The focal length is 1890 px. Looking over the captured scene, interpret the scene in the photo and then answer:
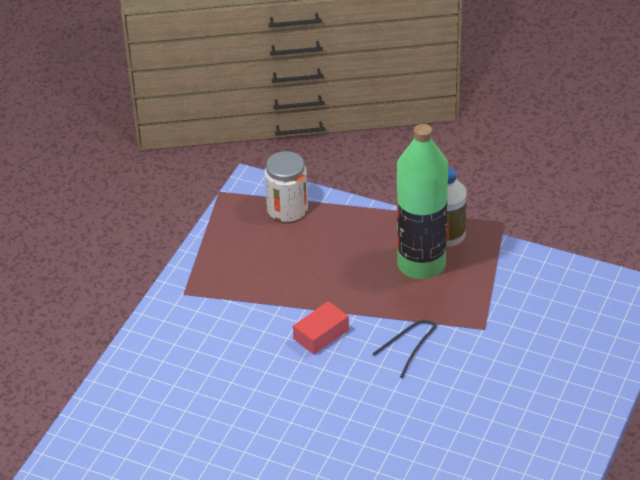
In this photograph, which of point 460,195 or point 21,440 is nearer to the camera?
point 460,195

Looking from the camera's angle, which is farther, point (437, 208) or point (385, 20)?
point (385, 20)

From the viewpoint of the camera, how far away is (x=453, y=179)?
338.1cm

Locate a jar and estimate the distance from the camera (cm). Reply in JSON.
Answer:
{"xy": [286, 186], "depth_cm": 345.5}

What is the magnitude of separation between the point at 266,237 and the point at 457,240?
0.351 meters

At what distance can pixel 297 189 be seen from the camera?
3469mm

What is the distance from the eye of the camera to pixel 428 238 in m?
3.334

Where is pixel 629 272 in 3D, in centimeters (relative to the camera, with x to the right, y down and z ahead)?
(55.5, 5.8, 339.9)

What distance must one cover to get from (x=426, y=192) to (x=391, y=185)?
1593 millimetres

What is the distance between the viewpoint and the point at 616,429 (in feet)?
10.261

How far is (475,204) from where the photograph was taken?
4789 millimetres

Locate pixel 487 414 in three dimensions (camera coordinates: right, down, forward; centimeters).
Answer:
(27.9, 29.1, 316.0)

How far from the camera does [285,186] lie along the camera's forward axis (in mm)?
3455

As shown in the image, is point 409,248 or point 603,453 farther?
point 409,248

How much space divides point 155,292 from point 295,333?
0.285 metres

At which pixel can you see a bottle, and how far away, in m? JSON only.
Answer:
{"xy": [422, 207], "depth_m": 3.283}

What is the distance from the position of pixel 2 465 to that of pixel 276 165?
3.795 ft

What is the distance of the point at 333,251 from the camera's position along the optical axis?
3.460 metres

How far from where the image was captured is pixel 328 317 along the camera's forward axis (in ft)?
10.784
